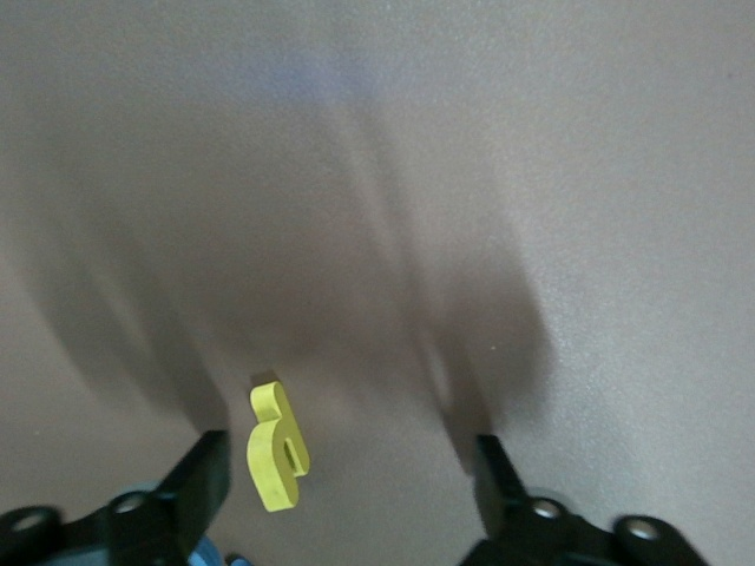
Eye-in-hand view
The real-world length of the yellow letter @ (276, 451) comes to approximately 4 cm.
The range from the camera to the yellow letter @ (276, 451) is 14 cm.
